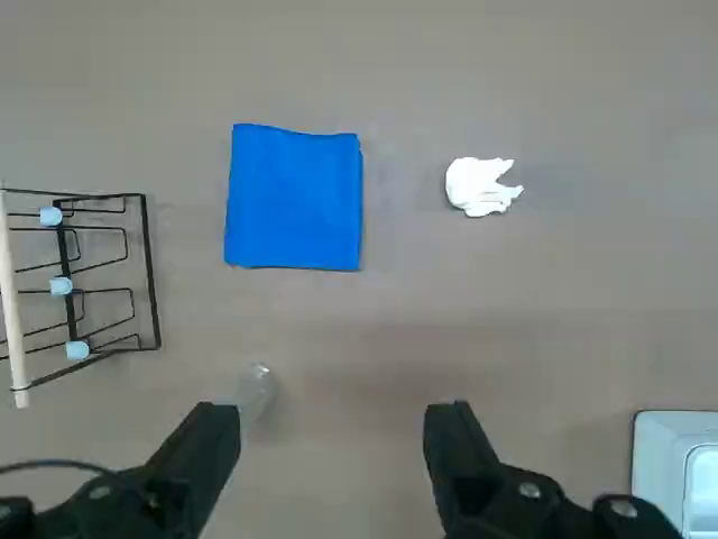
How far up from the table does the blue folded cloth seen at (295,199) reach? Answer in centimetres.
3.5 centimeters.
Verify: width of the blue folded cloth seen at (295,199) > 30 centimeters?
Nope.
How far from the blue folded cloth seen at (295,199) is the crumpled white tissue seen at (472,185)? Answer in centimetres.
24.0 centimeters.
